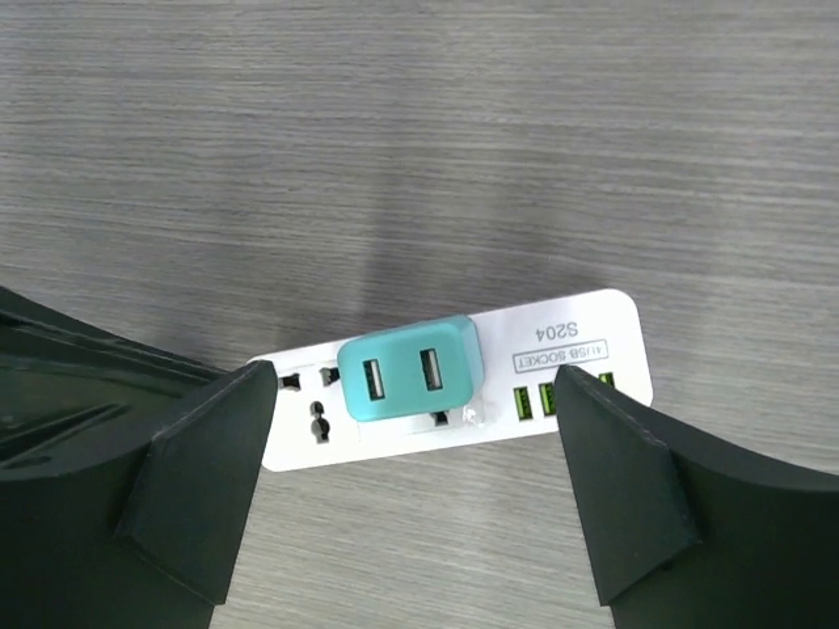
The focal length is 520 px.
If the image were flipped top-to-bottom, would the white power strip lie to the left or right of the teal plug? -> right
Asked to hand over the right-hand one of the two as seen in the picture, which would you give, the white power strip or the teal plug? -> the white power strip
